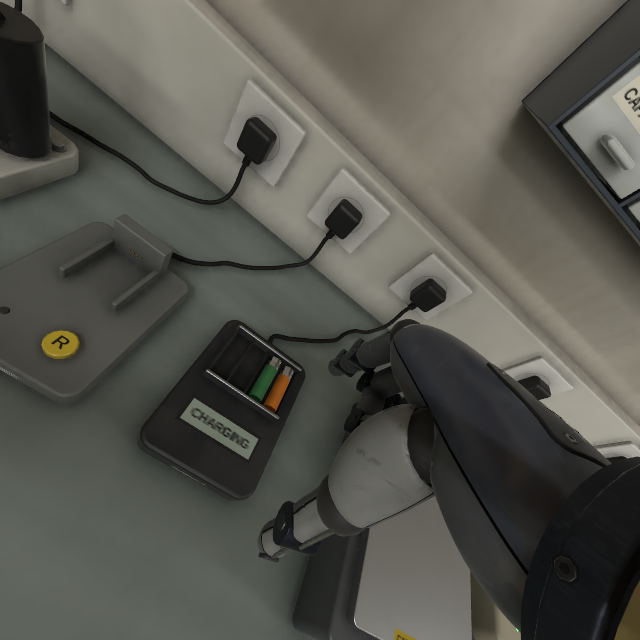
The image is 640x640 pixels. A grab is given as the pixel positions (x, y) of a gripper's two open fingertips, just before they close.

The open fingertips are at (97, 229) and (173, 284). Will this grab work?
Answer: Yes

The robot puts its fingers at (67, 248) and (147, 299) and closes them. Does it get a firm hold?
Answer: Yes

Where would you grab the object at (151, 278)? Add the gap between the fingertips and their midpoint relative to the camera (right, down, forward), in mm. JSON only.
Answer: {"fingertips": [[80, 241], [155, 294]], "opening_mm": 76, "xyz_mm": [-185, -47, 277]}

